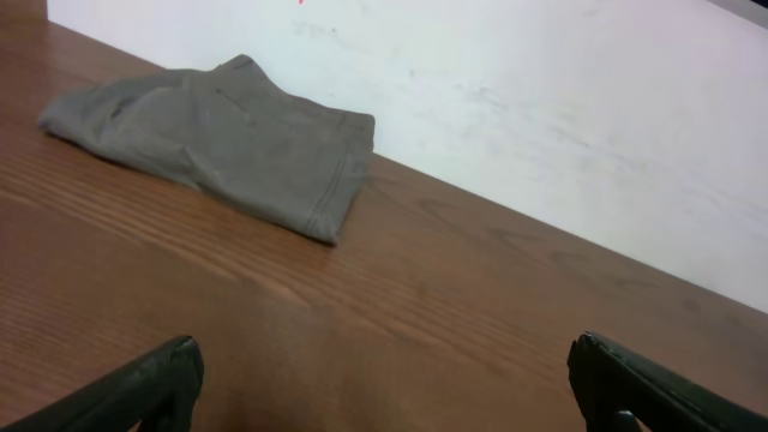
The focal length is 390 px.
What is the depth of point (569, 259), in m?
0.559
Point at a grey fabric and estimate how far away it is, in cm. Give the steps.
Location: (209, 130)
Edges: (112, 83), (362, 179)
Size in pixels = sqrt((362 - 112)^2 + (179 - 83)^2) = 268 px
Real size: about 28.4 cm
Distance from the camera = focal length * real size / size in pixels = 390 * 28.4 / 268 = 41.3 cm
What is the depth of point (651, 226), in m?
0.616
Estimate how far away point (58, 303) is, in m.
0.242
